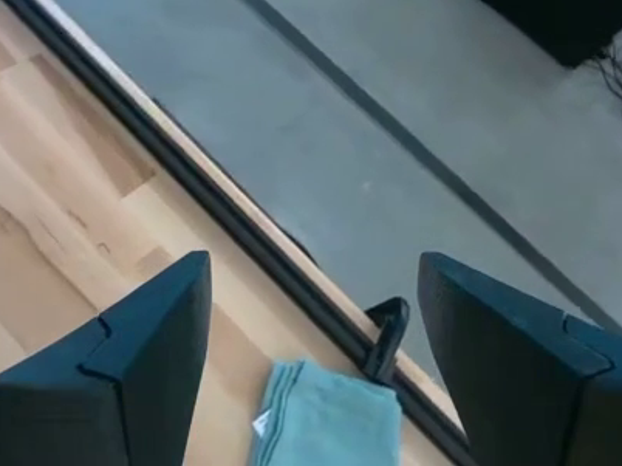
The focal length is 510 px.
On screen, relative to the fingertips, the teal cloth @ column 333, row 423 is lower.
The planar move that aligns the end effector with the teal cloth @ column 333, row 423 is 3 centimeters to the right and 27 centimeters down.
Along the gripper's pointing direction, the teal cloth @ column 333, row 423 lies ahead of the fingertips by 22 centimeters.
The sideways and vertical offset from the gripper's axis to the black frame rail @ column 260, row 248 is 3 centimeters to the left and 16 centimeters down.
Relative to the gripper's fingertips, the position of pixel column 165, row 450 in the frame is lower.
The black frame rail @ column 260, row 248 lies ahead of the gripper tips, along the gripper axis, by 31 centimeters.
